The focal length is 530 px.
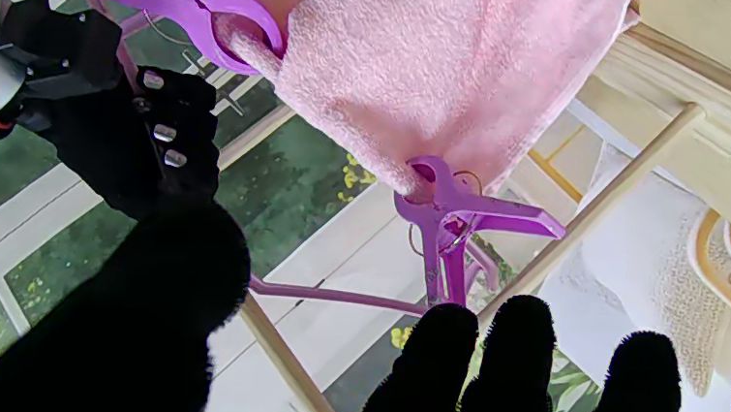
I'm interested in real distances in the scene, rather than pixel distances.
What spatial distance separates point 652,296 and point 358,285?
31.7 cm

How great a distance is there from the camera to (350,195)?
0.64 meters

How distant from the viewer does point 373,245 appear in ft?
2.04

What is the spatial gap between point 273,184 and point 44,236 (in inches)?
10.99

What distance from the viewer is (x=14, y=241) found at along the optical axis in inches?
26.49

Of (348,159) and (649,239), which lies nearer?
(649,239)

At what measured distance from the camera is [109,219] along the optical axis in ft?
2.18

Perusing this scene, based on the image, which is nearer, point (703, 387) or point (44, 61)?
point (44, 61)

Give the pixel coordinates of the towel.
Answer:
[453, 15]

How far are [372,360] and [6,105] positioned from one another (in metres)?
0.42

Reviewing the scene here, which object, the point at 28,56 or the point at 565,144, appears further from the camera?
the point at 565,144

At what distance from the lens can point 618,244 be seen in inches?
21.22

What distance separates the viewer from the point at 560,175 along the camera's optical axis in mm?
593

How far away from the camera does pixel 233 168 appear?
0.67 metres

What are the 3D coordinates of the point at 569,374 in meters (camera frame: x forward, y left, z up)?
(0.526, -0.213, -0.175)

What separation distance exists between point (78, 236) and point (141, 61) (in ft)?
0.80

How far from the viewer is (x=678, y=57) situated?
0.34 metres

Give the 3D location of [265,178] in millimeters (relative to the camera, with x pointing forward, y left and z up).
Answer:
(662, 119, 33)
